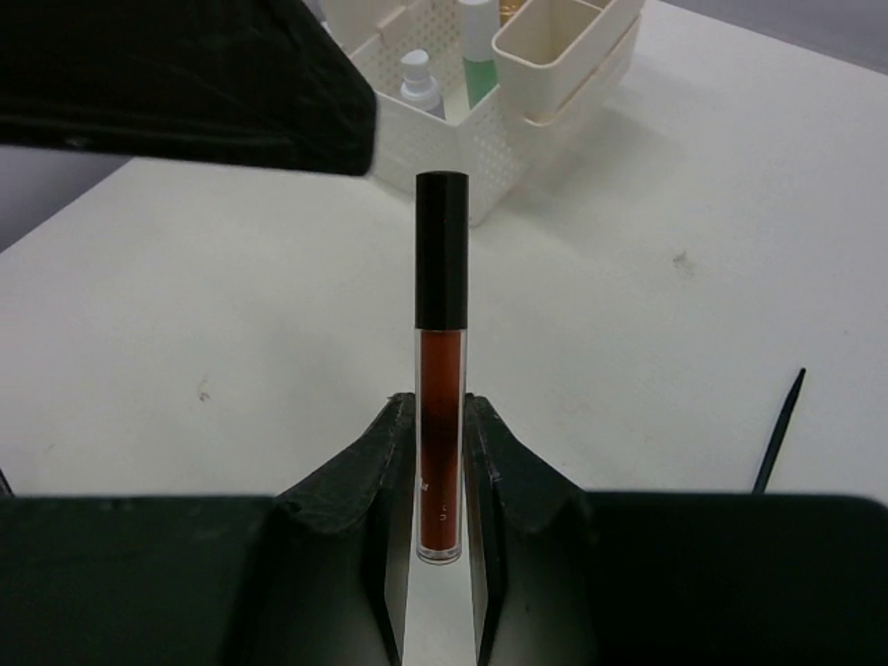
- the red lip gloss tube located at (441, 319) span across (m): 0.012
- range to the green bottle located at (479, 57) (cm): 40.7
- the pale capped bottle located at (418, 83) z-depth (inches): 14.9
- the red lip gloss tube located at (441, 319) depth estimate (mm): 135
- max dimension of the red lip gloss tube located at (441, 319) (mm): 103
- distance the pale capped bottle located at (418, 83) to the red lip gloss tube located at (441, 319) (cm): 29.7
